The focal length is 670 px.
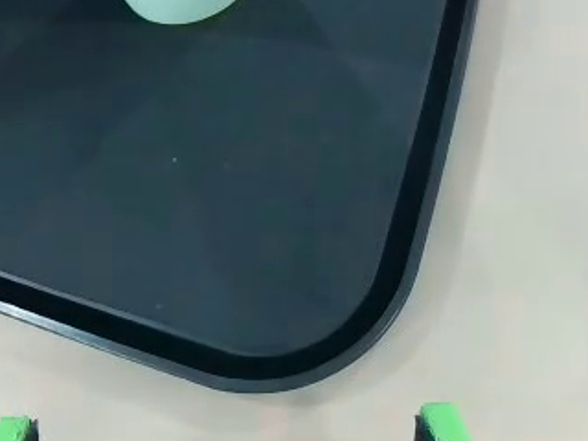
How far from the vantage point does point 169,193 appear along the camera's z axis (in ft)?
0.863

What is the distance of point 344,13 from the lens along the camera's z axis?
0.279 metres

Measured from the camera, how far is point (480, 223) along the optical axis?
24.4cm

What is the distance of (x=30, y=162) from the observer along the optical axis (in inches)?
10.97

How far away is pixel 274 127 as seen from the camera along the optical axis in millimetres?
266

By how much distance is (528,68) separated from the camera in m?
0.262

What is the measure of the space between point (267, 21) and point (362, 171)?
0.083m

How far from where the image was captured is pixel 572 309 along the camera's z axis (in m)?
0.228

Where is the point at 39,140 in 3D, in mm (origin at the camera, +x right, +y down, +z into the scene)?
(-113, -37, 282)

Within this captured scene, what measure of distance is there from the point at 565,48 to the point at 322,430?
18.4 cm

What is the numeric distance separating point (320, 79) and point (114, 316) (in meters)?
0.126

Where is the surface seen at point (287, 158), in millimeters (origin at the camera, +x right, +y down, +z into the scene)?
(-2, -24, 261)

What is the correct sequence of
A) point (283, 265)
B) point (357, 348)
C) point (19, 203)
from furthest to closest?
point (19, 203), point (283, 265), point (357, 348)

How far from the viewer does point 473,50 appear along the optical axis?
0.880ft

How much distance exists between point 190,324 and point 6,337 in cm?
8.3

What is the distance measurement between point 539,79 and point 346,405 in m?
0.151

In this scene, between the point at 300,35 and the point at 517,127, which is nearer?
the point at 517,127

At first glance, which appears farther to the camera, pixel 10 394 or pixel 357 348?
pixel 10 394

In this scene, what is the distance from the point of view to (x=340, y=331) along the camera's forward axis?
0.769 ft

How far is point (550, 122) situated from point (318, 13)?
0.355 ft

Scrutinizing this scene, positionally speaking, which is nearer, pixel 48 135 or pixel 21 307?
pixel 21 307

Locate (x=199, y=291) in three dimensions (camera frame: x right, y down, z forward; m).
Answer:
(-0.035, 0.027, 0.248)

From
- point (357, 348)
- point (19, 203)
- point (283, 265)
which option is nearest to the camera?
point (357, 348)
